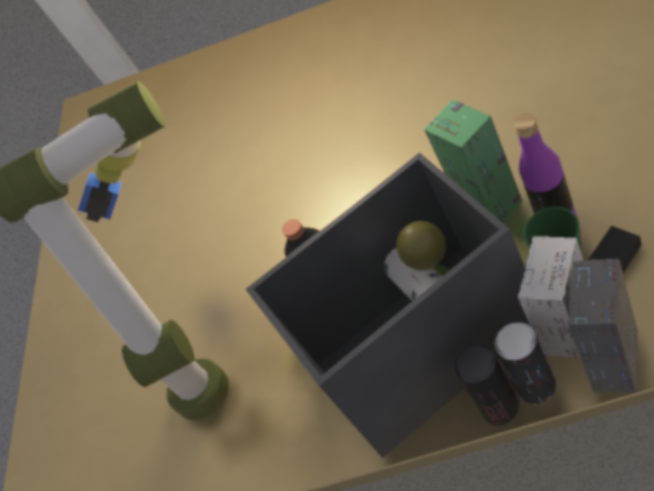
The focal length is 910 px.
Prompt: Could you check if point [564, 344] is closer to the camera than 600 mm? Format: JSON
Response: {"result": false}

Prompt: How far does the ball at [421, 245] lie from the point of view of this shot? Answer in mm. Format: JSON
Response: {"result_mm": 1196}

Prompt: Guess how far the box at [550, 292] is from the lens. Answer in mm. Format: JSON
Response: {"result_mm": 1115}

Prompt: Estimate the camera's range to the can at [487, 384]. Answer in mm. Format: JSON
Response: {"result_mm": 1119}

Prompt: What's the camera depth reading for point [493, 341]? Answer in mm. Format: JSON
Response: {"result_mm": 1233}

